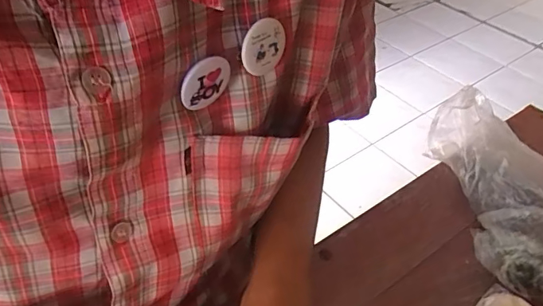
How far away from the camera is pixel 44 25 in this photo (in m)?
0.185

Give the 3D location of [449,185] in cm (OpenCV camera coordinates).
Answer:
(18.2, 3.3, 45.9)

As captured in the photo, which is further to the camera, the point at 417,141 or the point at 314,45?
the point at 417,141

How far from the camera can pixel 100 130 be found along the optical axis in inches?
7.78

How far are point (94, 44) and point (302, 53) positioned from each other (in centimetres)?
13.6

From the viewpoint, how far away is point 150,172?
24.4 centimetres

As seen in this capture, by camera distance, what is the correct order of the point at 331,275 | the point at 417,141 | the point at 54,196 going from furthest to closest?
1. the point at 417,141
2. the point at 331,275
3. the point at 54,196

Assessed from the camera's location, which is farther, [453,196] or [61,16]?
[453,196]

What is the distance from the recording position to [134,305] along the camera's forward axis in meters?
0.267

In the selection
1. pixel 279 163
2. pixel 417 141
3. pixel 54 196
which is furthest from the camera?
pixel 417 141

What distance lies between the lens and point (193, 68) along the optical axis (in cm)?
21.8

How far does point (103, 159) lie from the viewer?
8.23 inches

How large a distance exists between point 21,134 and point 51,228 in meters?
0.060

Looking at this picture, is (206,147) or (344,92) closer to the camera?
(206,147)

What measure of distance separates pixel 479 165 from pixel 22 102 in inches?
14.77

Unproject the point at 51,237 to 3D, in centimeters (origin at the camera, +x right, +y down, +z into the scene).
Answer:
(-11.3, 4.3, 23.0)

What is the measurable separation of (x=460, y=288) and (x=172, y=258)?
0.793 ft

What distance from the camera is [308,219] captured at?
0.384m

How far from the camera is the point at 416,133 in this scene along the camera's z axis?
5.565ft

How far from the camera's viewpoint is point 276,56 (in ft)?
0.821

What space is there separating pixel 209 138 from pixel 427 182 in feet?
0.949

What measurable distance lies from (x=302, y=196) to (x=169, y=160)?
0.567 feet

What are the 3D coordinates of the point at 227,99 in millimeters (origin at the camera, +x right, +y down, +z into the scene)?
(-25, -30, 253)
